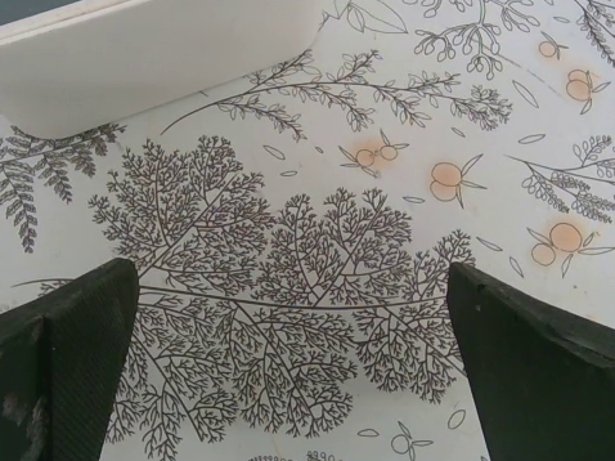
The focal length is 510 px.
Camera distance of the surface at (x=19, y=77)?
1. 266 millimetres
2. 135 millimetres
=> 2
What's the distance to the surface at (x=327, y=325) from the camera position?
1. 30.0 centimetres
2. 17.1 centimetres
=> 2
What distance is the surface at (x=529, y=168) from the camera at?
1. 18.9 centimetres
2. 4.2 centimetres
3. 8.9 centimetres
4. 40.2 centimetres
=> 1
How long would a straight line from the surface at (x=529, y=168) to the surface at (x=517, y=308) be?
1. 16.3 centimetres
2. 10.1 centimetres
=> 2
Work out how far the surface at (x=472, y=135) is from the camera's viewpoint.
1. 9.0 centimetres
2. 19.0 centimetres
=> 2
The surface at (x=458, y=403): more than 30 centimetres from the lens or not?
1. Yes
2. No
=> 2
